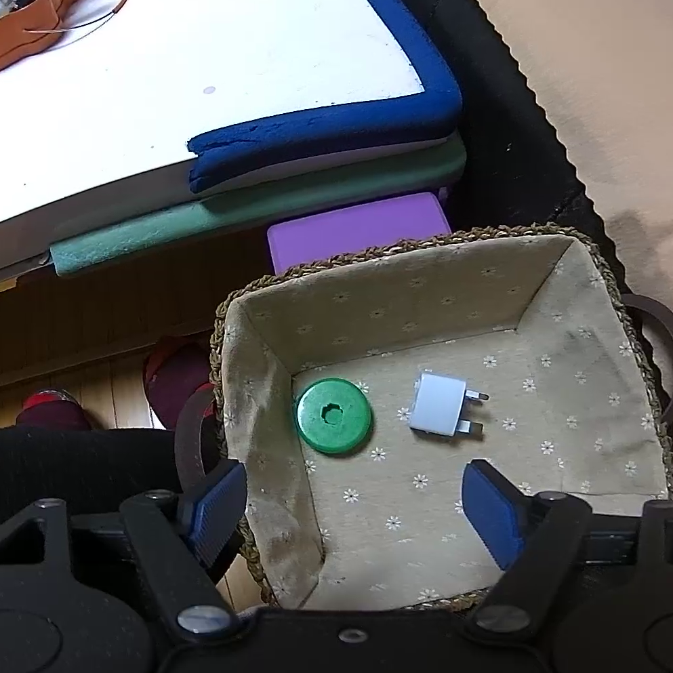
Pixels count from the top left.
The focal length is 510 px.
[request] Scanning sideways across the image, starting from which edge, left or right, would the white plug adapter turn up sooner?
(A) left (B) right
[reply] B
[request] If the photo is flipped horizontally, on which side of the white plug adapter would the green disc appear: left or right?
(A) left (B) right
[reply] B
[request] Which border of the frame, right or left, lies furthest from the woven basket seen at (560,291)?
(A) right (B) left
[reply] B
